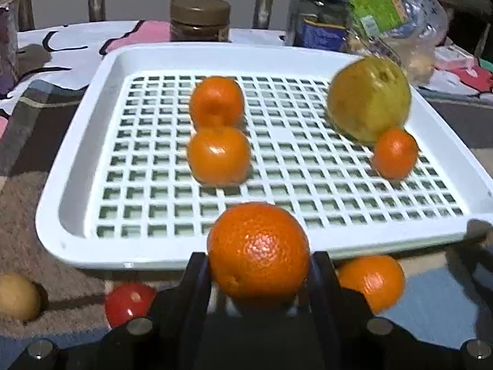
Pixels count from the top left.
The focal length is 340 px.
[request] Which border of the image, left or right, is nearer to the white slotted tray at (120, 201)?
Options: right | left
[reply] left
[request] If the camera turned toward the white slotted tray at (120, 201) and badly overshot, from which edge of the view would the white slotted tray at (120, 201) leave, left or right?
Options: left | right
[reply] right
